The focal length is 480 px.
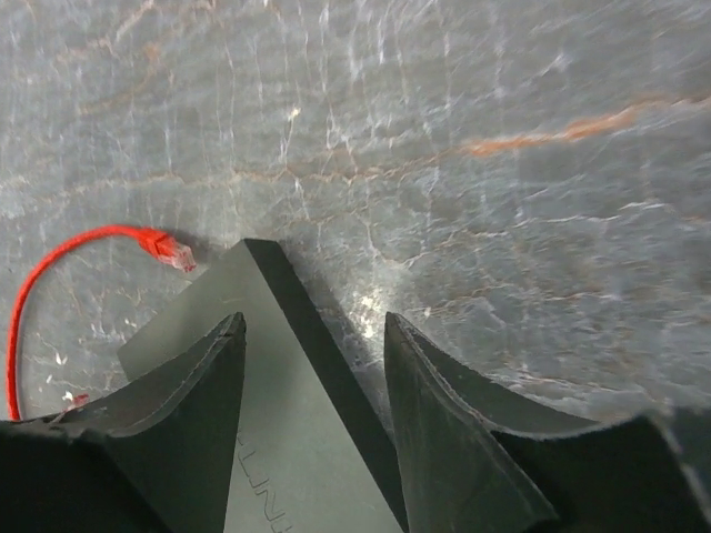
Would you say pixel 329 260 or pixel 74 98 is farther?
pixel 74 98

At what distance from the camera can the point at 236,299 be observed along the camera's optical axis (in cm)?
19.8

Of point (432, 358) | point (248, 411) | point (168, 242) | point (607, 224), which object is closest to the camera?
point (432, 358)

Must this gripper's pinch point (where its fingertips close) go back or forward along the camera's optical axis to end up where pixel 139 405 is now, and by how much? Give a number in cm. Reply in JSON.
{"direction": "back", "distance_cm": 7.4}

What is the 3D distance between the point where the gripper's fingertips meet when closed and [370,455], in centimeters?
6.3

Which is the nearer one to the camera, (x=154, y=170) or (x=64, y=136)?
(x=154, y=170)

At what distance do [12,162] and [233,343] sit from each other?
0.989 ft

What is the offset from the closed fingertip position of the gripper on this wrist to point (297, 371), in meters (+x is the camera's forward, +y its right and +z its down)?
(0.036, -0.010, 0.023)

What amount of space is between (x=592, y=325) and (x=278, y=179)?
0.461ft

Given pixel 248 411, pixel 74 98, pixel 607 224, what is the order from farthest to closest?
pixel 74 98, pixel 248 411, pixel 607 224

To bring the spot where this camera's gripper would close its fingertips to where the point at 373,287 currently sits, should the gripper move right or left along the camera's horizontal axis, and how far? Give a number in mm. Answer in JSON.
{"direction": "right", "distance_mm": 20}

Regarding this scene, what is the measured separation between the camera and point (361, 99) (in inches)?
7.97

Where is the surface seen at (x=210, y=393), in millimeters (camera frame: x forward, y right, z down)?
(95, -30, 26)

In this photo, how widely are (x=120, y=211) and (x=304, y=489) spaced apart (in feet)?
0.609

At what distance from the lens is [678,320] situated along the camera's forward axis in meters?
0.156

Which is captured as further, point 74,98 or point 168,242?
point 74,98

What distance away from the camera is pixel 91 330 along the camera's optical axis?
0.916 ft

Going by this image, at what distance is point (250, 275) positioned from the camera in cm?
19.5

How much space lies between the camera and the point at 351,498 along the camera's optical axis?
175 millimetres

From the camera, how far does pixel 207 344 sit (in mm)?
112

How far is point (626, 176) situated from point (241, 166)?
15.9 centimetres

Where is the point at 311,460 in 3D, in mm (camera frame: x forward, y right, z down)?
(182, -17, 74)

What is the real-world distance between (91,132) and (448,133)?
0.718 ft

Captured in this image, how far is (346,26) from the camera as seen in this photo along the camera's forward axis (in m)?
0.206

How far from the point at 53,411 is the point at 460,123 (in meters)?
0.299

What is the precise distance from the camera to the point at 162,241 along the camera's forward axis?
0.785 ft

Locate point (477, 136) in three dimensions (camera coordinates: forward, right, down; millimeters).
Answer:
(182, 45, -49)
